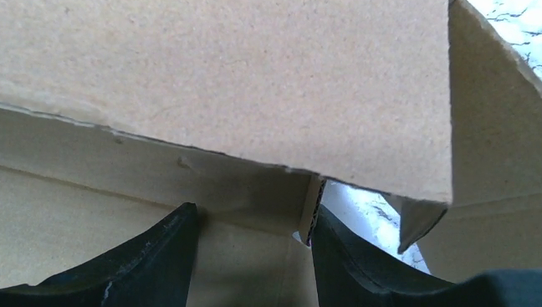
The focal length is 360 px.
<question>What's the range from the camera to the spot at (x=299, y=248)? (in cm)</question>
<answer>About 15.6 centimeters</answer>
<question>Depth-wise, which is further back, the spot at (x=268, y=248) or the spot at (x=188, y=3)?</question>
<answer>The spot at (x=268, y=248)</answer>
<question>Which is further off, the spot at (x=299, y=123) or the spot at (x=123, y=151)?</question>
<answer>The spot at (x=123, y=151)</answer>
<question>From this vantage point, how far off is the spot at (x=456, y=264)? (in cm)</question>
<answer>About 14.4 centimeters</answer>
<question>Find the distance between the spot at (x=299, y=123) and the spot at (x=268, y=248). (in cm)</question>
<answer>About 9.9 centimeters</answer>
